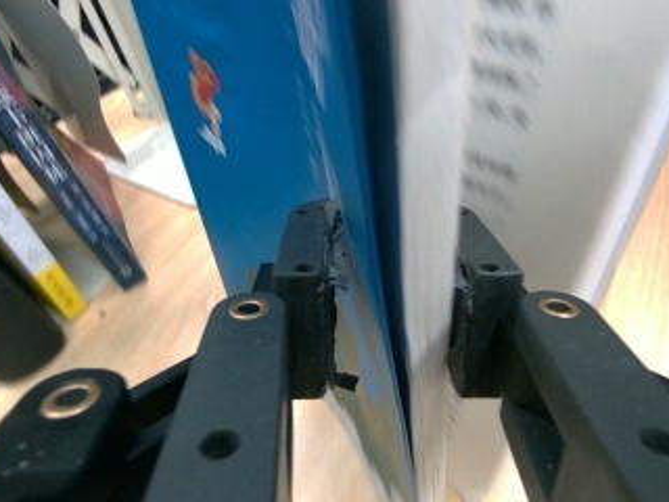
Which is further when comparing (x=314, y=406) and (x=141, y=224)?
(x=141, y=224)

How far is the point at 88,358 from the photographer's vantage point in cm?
25.1

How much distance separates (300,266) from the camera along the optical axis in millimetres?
82

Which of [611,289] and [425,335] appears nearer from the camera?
[425,335]

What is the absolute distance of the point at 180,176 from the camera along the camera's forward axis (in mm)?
365

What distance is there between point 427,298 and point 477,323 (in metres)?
0.011

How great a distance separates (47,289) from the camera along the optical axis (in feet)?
0.824

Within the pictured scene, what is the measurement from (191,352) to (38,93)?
0.258 metres

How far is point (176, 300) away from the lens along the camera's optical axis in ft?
0.896

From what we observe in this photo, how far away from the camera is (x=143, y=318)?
0.872 feet

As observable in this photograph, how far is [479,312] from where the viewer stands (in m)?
0.079

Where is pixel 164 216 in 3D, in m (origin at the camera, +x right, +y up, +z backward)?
(-0.124, 0.025, -0.335)

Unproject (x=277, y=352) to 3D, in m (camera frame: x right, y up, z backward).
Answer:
(-0.008, -0.014, -0.063)

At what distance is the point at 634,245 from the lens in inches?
9.99

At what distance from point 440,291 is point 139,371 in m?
0.210

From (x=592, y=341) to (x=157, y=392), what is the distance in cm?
6.5

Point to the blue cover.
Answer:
(262, 126)

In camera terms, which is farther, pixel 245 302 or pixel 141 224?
pixel 141 224
